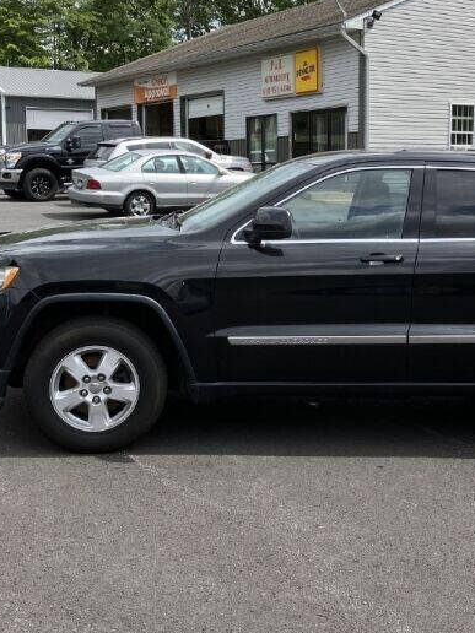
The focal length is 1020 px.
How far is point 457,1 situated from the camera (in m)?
25.9

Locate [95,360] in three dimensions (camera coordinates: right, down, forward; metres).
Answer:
(-0.75, 0.23, 5.48)

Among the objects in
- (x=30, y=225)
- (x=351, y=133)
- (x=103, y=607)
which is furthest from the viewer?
(x=351, y=133)

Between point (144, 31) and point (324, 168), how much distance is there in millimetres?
64260

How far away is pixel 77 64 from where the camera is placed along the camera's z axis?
65.1m

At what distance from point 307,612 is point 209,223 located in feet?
8.38

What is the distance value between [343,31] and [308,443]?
2009 cm

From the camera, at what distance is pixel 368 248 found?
544 centimetres

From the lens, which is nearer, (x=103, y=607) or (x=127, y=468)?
(x=103, y=607)

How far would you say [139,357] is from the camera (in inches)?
213

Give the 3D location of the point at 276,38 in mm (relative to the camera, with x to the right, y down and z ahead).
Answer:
(1051, -7488, 27121)

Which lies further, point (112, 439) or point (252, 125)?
point (252, 125)

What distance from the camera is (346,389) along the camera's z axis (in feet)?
18.0

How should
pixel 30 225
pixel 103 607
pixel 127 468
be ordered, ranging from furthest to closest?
pixel 30 225 → pixel 127 468 → pixel 103 607

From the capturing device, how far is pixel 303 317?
5.42m

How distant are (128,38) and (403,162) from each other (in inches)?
2516

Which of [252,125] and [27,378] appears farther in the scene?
[252,125]

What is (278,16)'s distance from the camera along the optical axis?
110ft

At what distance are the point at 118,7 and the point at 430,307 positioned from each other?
66.8m

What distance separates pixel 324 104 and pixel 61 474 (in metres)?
22.0

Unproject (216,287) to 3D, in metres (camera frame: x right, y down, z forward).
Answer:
(-0.11, -0.15, 5.40)

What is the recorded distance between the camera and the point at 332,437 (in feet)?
19.0

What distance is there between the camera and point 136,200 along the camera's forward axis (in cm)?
1973
